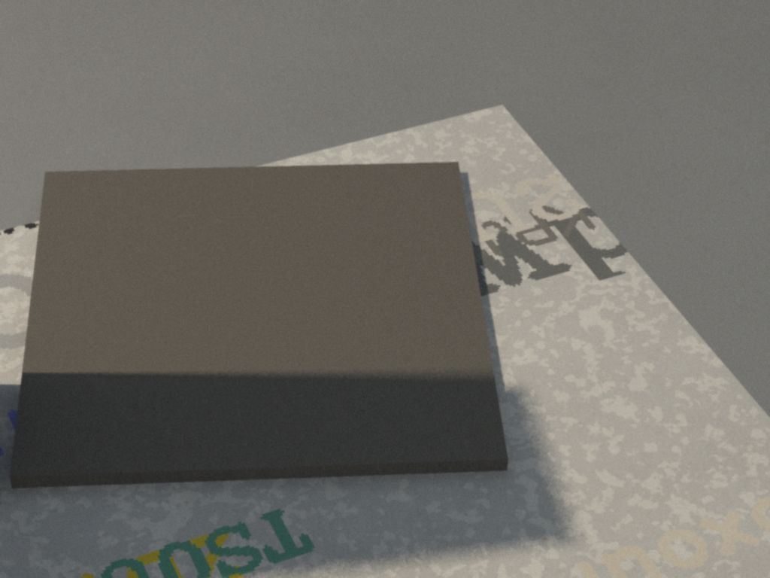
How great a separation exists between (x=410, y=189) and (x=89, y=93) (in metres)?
0.101

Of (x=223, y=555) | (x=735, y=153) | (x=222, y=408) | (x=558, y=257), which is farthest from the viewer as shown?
(x=735, y=153)

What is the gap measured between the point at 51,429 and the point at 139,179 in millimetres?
91

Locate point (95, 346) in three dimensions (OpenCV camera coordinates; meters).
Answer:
(-0.067, 0.013, 0.421)

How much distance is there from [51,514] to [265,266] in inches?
3.50

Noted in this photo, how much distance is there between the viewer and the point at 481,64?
52.3 centimetres

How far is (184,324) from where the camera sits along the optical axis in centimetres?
42.7

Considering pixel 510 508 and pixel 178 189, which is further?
pixel 178 189

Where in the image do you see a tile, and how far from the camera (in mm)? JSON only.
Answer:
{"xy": [255, 328], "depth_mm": 427}

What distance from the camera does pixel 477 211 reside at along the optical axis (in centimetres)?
46.8

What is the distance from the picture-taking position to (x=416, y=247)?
1.478 feet

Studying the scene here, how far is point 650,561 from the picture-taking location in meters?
0.380

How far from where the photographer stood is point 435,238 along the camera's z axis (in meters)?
0.453

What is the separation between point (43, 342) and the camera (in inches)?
16.59

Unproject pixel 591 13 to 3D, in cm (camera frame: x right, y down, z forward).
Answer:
(6.2, -8.2, 54.4)

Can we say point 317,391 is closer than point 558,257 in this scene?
Yes

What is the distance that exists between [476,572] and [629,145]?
160 mm

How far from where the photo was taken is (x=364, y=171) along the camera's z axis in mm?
473
